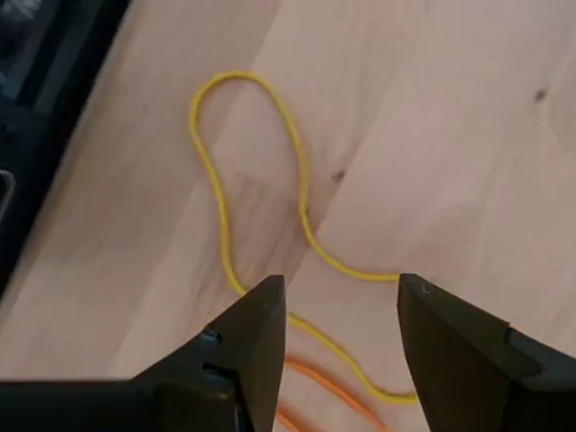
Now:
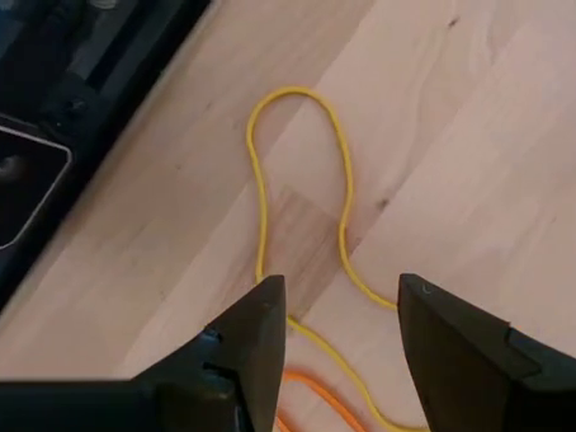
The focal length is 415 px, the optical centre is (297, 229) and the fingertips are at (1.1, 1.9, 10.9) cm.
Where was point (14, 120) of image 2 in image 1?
out of view
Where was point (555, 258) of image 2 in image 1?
[520, 204]
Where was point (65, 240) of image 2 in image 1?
[29, 264]
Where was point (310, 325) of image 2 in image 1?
[288, 309]
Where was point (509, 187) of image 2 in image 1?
[463, 138]
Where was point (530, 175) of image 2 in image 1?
[483, 123]
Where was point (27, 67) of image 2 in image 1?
out of view
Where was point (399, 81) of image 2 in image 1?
[334, 48]
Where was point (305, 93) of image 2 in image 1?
[242, 76]
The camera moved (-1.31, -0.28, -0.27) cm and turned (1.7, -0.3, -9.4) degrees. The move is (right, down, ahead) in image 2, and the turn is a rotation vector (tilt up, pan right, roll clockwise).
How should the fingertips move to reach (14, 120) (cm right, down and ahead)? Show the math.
Match in image 1: out of view, so can't triangulate
Estimated depth ≈ 11.6 cm
Right of the camera = (x - centre x) * depth / focal length = (14 - 297) * 11.6 / 415 = -7.9 cm
Down from the camera = (y - centre y) * depth / focal length = (120 - 229) * 11.6 / 415 = -3.0 cm
From the fingertips = (right, down, depth) - fingertips = (-7.9, -3.0, 11.6) - (1.1, 1.9, 10.9) = (-9.0, -4.9, 0.7) cm
Between the fingers? no
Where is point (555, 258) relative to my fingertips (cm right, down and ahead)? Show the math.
Match in image 1: (520, 204)
Lens distortion: small
Without the rotation = (520, 204) rotated by (-1.7, 0.3, 9.4) degrees = (523, 253)
Shift in x = 523 - 555 = -32 px
Pixels from centre = 523 - 297 = 226 px
Depth = (focal length * move right - pixels from centre * move ahead) / shift = (415 * (-1.31) - 226 * (-0.27)) / (-32) = (-543.65 - (-61.02)) / (-32) = -482.63 / (-32) = 15.1 cm
Right of the camera = (x - centre x) * depth / focal length = (555 - 297) * 15.1 / 415 = 9.4 cm
Down from the camera = (y - centre y) * depth / focal length = (258 - 229) * 15.1 / 415 = 1.1 cm
From the fingertips = (right, down, depth) - fingertips = (9.4, 1.1, 15.1) - (1.1, 1.9, 10.9) = (8.3, -0.8, 4.2) cm
Between the fingers? no
